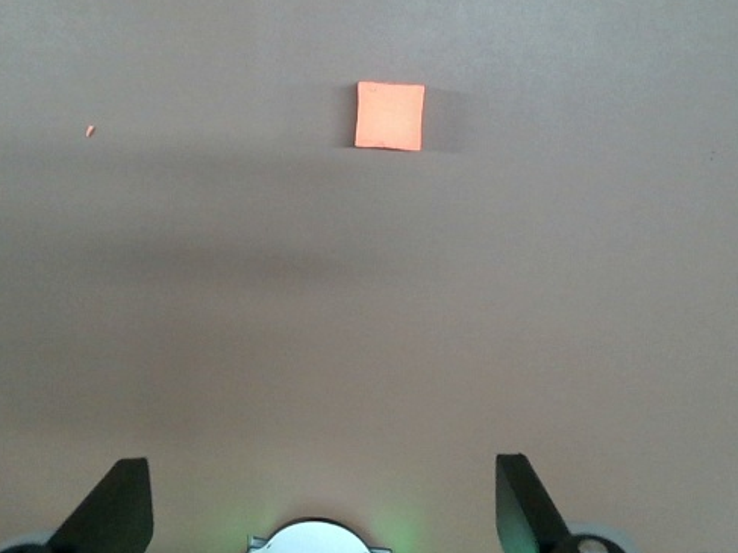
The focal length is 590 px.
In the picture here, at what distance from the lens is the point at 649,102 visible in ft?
1.903

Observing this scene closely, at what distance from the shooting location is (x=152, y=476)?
759 mm

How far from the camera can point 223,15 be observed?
569 millimetres

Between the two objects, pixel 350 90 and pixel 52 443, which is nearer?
pixel 350 90

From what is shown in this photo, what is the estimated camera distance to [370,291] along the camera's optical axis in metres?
0.661

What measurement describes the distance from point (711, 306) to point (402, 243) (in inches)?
13.77

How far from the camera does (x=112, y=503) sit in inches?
5.05

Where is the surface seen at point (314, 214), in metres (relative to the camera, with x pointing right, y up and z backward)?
(-0.059, 0.068, -0.634)

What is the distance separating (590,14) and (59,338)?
685 mm

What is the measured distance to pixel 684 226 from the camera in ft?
2.038

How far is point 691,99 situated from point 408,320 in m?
0.371

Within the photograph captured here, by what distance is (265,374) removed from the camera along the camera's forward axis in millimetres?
702

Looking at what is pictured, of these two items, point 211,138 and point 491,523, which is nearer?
point 211,138

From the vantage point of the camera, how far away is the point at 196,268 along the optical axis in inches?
26.02

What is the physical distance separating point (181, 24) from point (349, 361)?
0.406 m

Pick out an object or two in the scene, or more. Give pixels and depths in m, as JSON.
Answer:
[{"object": "orange block", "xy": [390, 115], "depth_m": 0.540}]

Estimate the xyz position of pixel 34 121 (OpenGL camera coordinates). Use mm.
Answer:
(-359, 165, -613)

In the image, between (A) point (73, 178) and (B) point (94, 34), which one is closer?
(B) point (94, 34)
